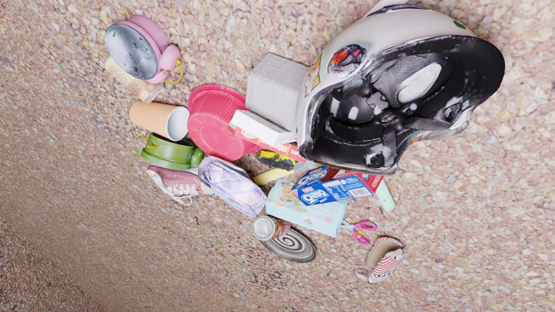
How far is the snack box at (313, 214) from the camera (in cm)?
90.3
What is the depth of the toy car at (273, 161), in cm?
85.5
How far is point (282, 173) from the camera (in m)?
0.888
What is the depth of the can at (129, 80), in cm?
83.7
